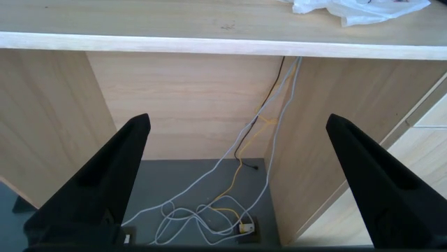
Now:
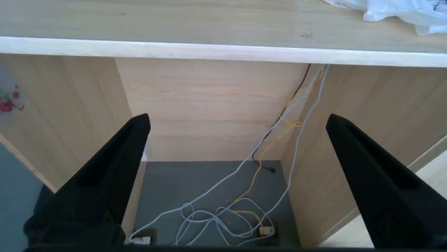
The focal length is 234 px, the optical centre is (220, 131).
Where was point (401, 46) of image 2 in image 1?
[326, 37]
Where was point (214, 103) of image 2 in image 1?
[191, 100]
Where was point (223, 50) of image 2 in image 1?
[146, 41]
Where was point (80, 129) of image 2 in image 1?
[45, 125]
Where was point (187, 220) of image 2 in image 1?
[167, 217]
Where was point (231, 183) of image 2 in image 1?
[213, 181]
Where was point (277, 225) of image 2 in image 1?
[257, 222]
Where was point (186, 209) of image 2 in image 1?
[166, 207]
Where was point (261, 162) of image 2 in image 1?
[241, 159]
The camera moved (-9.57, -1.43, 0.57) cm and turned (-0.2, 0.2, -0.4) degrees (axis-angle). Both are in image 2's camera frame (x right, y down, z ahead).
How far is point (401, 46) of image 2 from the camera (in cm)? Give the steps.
Match in image 1: (326, 37)
Lens distortion: small
With the camera's turn undone = (326, 37) rotated by (0.2, -0.2, 0.4) degrees = (326, 37)
Parallax in x = 326 - 401 = -75 px
Pixels from centre = 326 - 220 = 106 px
Depth = (focal length * move right - pixels from centre * move ahead) / parallax = (234 * (-9.57) - 106 * 0.57) / (-75) = (-2239.38 - 60.42) / (-75) = -2299.8 / (-75) = 30.7 cm
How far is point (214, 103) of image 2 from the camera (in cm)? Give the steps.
Match in image 1: (191, 100)
Lens distortion: small
With the camera's turn undone = (191, 100) rotated by (0.2, -0.2, 0.4) degrees = (190, 99)
Parallax in x = 190 - 214 = -24 px
Pixels from centre = 190 - 220 = -30 px
Depth = (focal length * move right - pixels from centre * move ahead) / parallax = (234 * (-9.57) - (-30) * 0.57) / (-24) = (-2239.38 - (-17.1)) / (-24) = -2222.28 / (-24) = 92.6 cm
